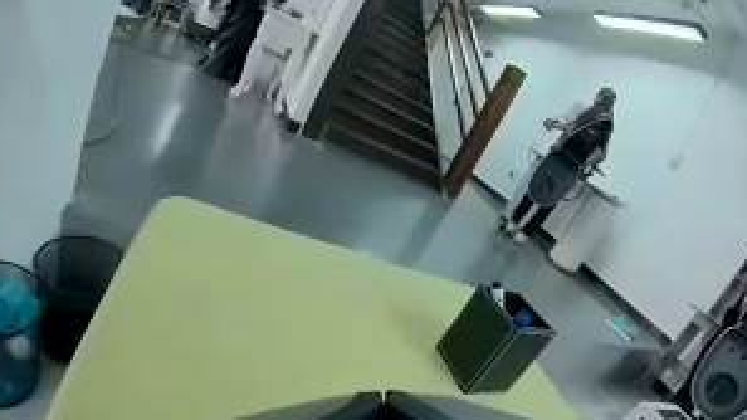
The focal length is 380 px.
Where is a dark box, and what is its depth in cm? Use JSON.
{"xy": [496, 338], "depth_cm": 44.0}
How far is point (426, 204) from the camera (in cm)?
272.9
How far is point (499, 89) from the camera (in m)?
2.994
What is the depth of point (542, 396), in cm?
51.2
